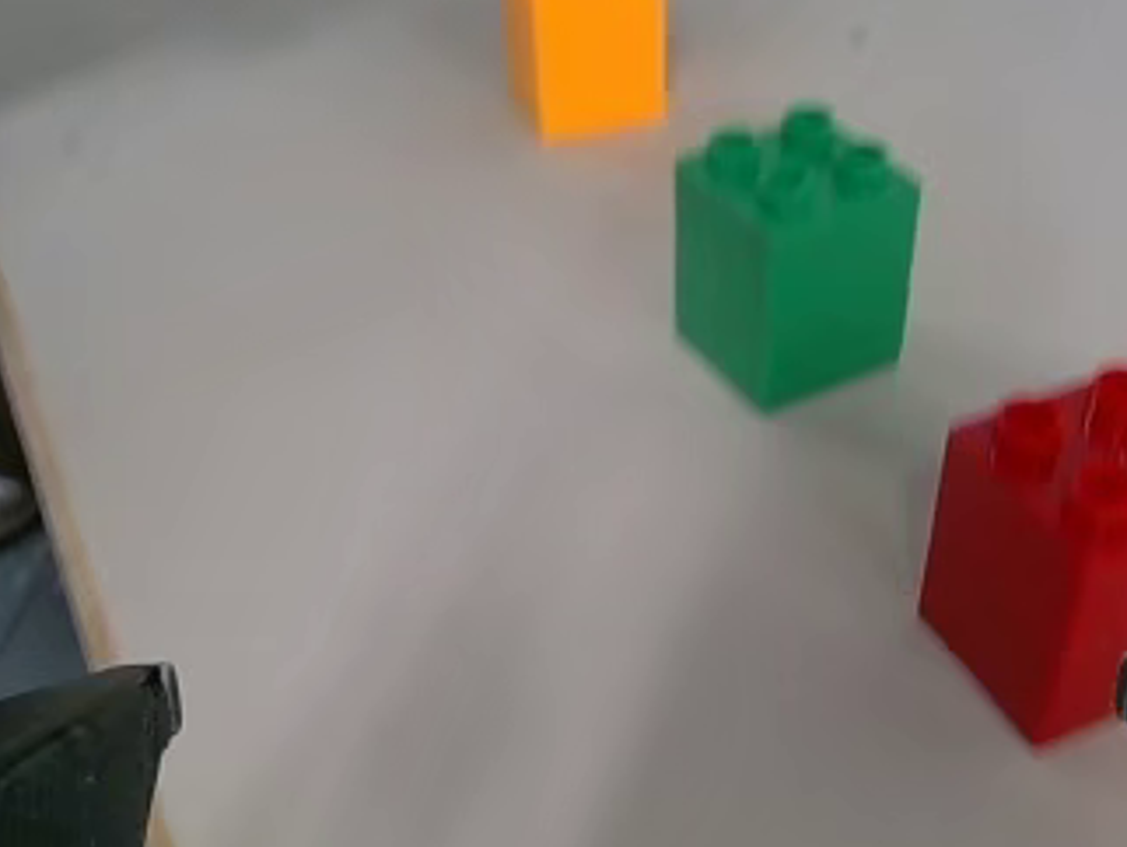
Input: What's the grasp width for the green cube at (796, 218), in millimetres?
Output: 41 millimeters
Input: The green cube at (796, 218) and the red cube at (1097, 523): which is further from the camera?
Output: the green cube
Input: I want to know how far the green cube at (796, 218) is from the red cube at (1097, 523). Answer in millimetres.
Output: 83 millimeters
